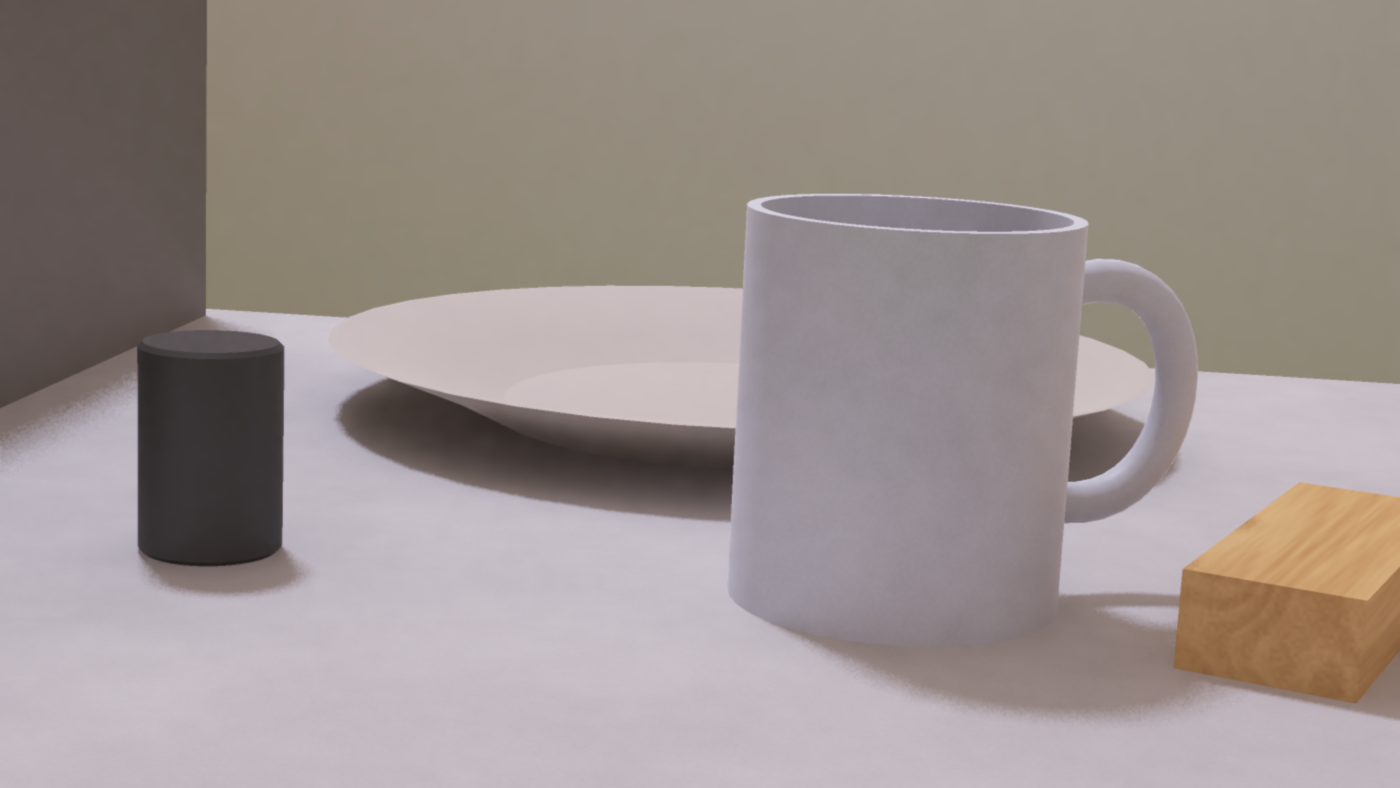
(1) How wide is the cylinder at column 210, row 447 from the gripper's point of view?
A: 2.3 cm
B: 3.3 cm
C: 1.6 cm
D: 1.1 cm
Solution: B
(2) I'd like the real length of the cylinder at column 210, row 447, please.
A: 5.5 cm
B: 1.9 cm
C: 3.3 cm
Solution: A
(3) Quick check: how far is the mug at column 926, row 414 from the block at column 1298, row 595?
A: 8.5 cm
B: 35.6 cm
C: 4.1 cm
D: 17.3 cm
Solution: A
(4) how far away is the mug at column 926, row 414 from the camera in this shot
A: 70.0 cm
B: 45.6 cm
C: 29.7 cm
Solution: B
